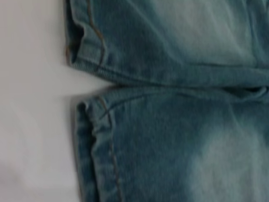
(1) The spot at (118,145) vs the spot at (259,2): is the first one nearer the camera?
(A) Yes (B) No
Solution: A
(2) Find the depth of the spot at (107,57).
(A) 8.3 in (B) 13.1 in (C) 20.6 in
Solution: A
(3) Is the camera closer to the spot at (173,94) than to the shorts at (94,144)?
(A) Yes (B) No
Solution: B
